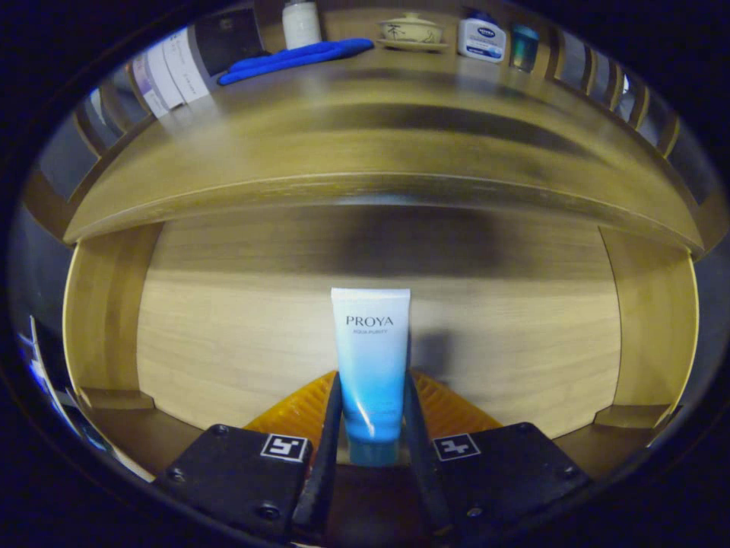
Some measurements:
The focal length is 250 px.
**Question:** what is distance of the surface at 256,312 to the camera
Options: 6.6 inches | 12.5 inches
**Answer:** 6.6 inches

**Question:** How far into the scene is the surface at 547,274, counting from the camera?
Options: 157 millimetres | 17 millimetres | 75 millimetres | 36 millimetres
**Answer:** 157 millimetres

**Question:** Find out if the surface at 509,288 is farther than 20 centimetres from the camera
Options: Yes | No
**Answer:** No

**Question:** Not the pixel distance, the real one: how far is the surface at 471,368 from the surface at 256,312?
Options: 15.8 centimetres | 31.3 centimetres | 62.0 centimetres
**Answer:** 15.8 centimetres

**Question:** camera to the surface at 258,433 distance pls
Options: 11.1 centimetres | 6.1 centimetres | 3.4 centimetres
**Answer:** 6.1 centimetres

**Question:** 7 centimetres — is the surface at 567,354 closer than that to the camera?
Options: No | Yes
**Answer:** No

